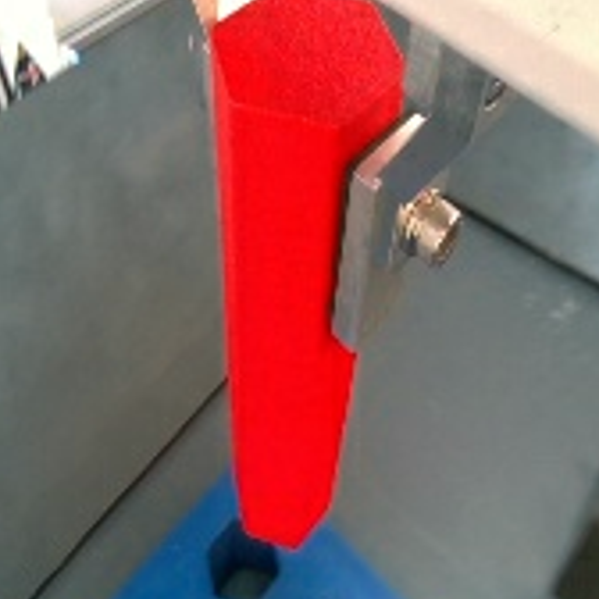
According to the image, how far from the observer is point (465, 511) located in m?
0.384

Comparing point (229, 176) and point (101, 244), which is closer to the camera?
point (229, 176)

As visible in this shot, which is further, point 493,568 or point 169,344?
point 169,344

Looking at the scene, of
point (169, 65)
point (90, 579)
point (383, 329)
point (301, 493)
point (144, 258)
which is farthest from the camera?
point (383, 329)

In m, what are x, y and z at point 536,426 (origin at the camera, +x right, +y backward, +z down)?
(0.178, -0.425, 0.072)

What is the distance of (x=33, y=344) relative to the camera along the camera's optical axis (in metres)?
0.356

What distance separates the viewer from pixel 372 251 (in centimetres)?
12.3

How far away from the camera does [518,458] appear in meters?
0.409

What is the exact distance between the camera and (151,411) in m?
0.401

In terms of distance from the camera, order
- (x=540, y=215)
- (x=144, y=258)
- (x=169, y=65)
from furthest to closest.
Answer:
(x=540, y=215) > (x=169, y=65) > (x=144, y=258)

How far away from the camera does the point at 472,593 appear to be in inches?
13.86

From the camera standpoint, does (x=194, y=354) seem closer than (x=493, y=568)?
No

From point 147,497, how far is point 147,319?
0.320 ft

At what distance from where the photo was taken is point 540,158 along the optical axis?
530mm

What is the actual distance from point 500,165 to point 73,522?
44.1cm

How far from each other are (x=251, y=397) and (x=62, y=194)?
0.268 meters

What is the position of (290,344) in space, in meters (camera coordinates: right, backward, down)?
(-0.003, -0.153, 0.009)

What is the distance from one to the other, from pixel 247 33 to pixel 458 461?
0.334 metres

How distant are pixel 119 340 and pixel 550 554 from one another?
313 mm

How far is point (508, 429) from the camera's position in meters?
0.423

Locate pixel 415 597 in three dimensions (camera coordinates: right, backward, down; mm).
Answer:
(74, -350, 143)

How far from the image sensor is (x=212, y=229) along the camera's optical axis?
445 mm

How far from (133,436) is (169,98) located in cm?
19.6
